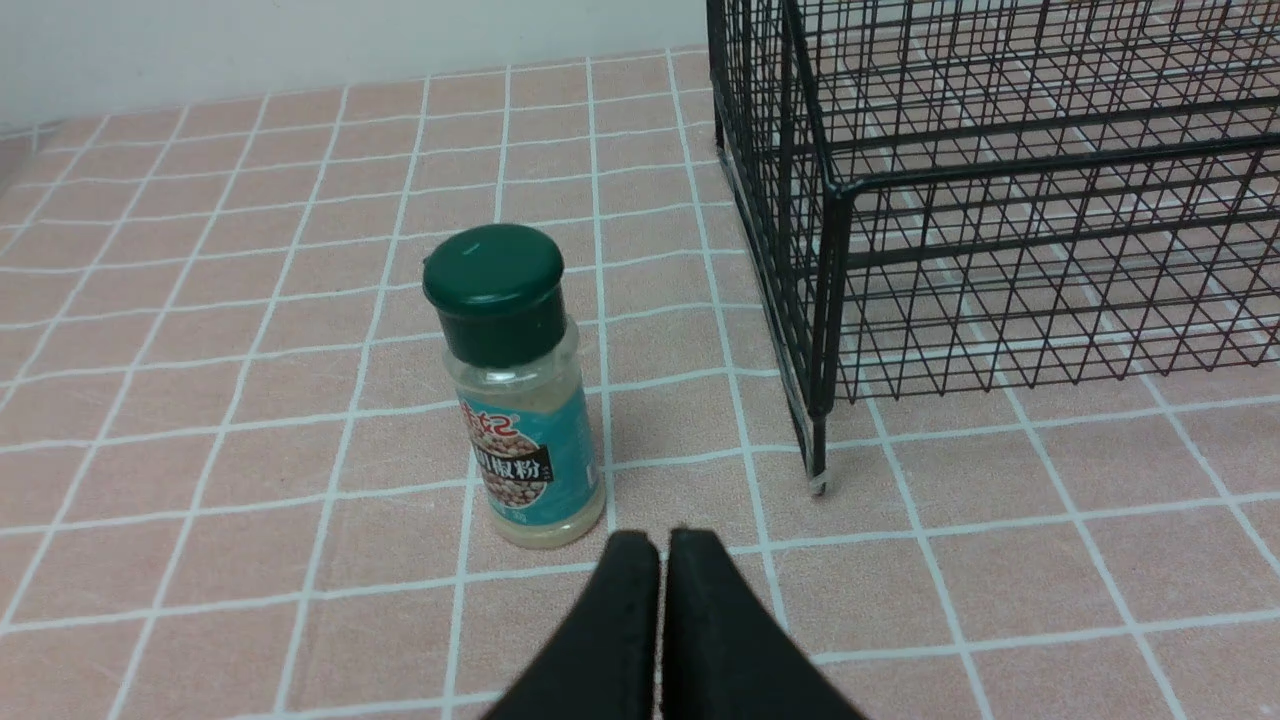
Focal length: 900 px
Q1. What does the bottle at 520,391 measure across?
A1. approx. 1.3 in

